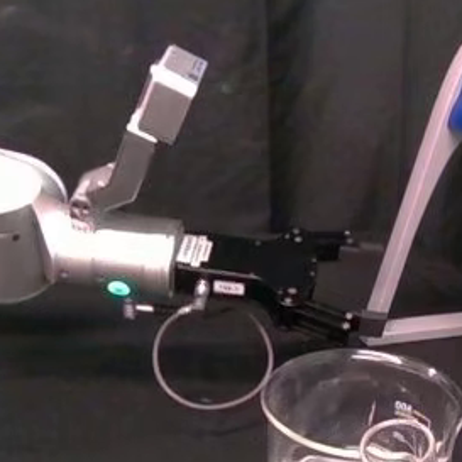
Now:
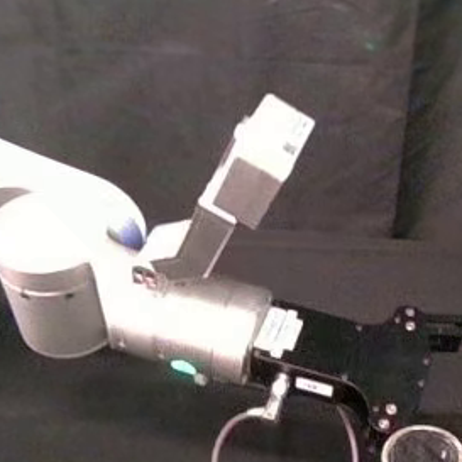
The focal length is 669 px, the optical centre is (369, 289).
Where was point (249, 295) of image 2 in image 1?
[166, 225]
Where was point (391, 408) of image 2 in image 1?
[292, 290]
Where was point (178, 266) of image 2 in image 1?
[109, 194]
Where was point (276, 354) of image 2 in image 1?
[195, 264]
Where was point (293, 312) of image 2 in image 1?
[203, 236]
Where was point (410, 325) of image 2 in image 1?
[298, 239]
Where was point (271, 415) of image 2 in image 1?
[199, 307]
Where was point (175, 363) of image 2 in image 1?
[111, 285]
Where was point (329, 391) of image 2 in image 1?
[241, 290]
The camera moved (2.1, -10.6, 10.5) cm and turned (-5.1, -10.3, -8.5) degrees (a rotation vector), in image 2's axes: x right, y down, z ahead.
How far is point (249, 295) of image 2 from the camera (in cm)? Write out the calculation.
In image 1: (166, 225)
Lens distortion: small
Without the rotation = (166, 225) rotated by (5.1, 10.3, 8.5) degrees = (305, 148)
Shift in y = 148 − 295 = -147 px
Pixels from centre = 148 − 289 = -141 px
Depth = (focal length × move down − pixels from centre × move ahead) ÷ shift = (669 × (-10.6) − (-141) × 10.5) ÷ (-147) = (-7091.4 − (-1480.5)) ÷ (-147) = -5610.9 ÷ (-147) = 38.2 cm
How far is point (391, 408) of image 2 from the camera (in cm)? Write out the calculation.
In image 1: (292, 290)
Lens distortion: small
Without the rotation = (292, 290) rotated by (5.1, 10.3, 8.5) degrees = (417, 228)
Shift in y = 228 − 408 = -180 px
Pixels from centre = 228 − 289 = -61 px
Depth = (focal length × move down − pixels from centre × move ahead) ÷ shift = (669 × (-10.6) − (-61) × 10.5) ÷ (-180) = (-7091.4 − (-640.5)) ÷ (-180) = -6450.9 ÷ (-180) = 35.8 cm
